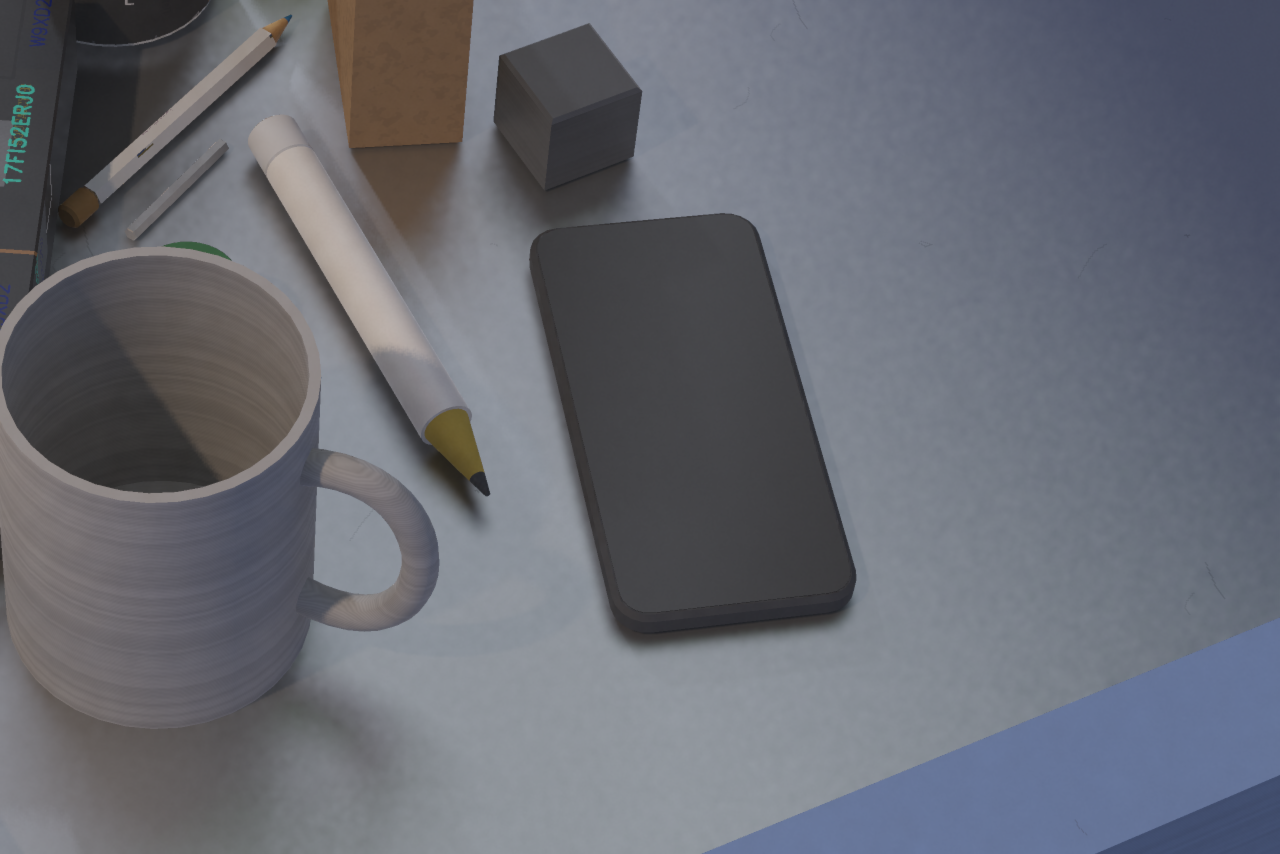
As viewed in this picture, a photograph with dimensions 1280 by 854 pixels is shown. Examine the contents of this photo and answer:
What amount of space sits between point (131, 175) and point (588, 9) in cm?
16.1

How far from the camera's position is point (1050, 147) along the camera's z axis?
114.7 cm

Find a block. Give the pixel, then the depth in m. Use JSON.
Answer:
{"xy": [567, 106], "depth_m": 1.096}

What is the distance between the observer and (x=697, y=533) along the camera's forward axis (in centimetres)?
103.2

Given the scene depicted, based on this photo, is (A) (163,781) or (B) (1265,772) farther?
(A) (163,781)

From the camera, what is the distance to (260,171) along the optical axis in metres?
1.111

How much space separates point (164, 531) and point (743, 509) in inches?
7.55

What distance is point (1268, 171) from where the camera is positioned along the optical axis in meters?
1.150

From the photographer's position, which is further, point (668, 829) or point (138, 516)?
point (668, 829)

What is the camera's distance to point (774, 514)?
1.038 meters

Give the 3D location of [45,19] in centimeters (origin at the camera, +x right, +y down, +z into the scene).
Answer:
(-17.6, -12.1, 109.2)

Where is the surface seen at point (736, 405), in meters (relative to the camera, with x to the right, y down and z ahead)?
(0.028, -0.006, 1.062)

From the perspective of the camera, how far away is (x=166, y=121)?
1.110m

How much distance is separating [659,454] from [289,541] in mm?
137

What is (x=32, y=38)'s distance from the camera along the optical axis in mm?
1087

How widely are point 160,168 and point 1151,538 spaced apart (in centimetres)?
31.5

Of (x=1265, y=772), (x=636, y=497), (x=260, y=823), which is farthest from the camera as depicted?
(x=636, y=497)

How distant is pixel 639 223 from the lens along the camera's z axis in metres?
1.101
